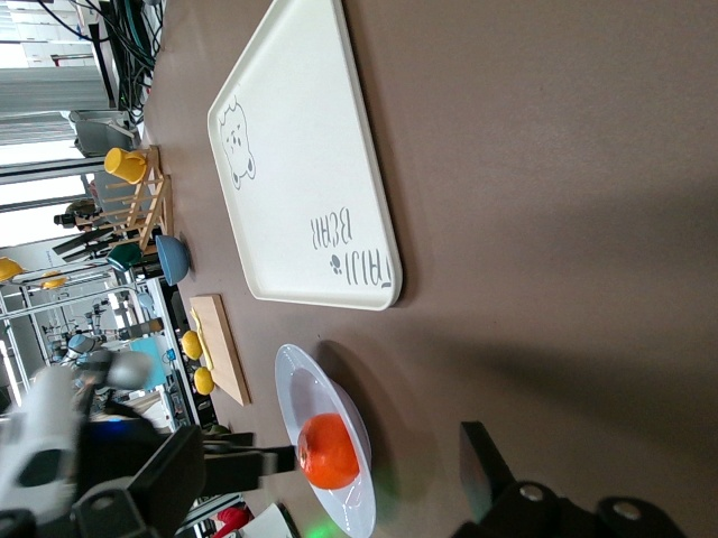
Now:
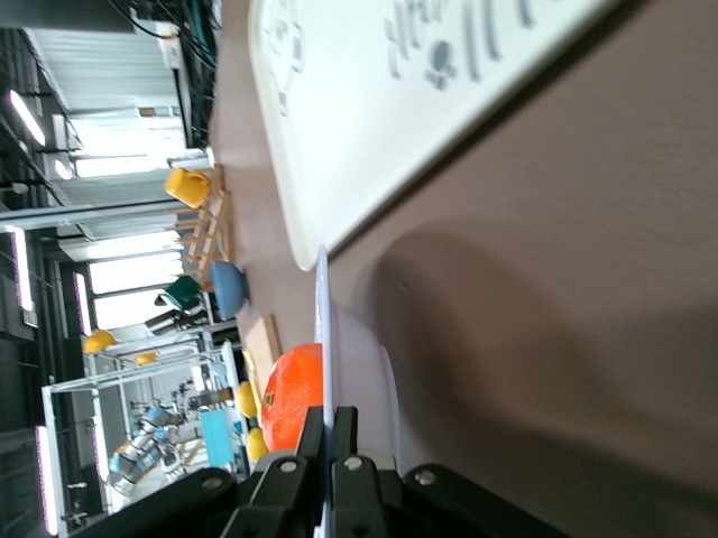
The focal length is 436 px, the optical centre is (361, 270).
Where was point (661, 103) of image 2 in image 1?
[399, 337]
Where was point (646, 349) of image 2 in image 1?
[398, 401]
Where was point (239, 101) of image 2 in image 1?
[185, 126]
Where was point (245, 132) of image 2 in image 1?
[191, 154]
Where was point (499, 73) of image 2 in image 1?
[357, 290]
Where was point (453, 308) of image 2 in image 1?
[342, 359]
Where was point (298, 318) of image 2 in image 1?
[246, 312]
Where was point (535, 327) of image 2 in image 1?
[370, 381]
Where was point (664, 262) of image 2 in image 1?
[401, 379]
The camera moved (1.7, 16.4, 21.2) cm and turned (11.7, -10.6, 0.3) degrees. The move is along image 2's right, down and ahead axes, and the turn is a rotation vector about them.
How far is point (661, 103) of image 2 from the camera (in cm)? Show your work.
In image 1: (399, 337)
Lens distortion: small
Corrected for the turn = (399, 337) rotated by (-11.7, 10.6, -0.3) degrees = (488, 436)
Disparity in y = 436 − 103 = 333 px
Pixels from centre = 436 − 270 = 166 px
Depth = (focal length × move down − pixels from centre × move ahead) ÷ disparity = (436 × 16.4 − 166 × 21.2) ÷ 333 = (7150.4 − 3519.2) ÷ 333 = 3631.2 ÷ 333 = 10.9 cm
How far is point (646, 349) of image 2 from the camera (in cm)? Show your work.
In image 1: (398, 401)
Lens distortion: small
Corrected for the turn = (398, 401) rotated by (-11.7, 10.6, -0.3) degrees = (490, 513)
Disparity in y = 513 − 349 = 164 px
Pixels from centre = 513 − 270 = 243 px
Depth = (focal length × move down − pixels from centre × move ahead) ÷ disparity = (436 × 16.4 − 243 × 21.2) ÷ 164 = (7150.4 − 5151.6) ÷ 164 = 1998.8 ÷ 164 = 12.2 cm
